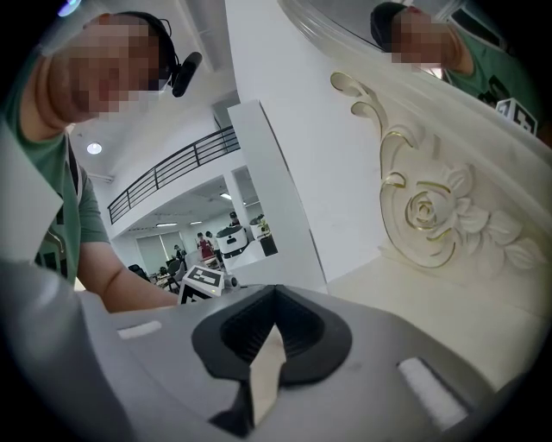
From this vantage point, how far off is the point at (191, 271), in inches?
approx. 7.1 in
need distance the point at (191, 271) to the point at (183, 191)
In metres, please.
approx. 3.565 m
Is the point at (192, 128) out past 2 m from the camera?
yes
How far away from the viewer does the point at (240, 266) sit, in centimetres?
approx. 82.9 cm
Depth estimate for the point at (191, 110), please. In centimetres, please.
approx. 290.6 cm
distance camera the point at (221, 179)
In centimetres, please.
approx. 299.0 cm
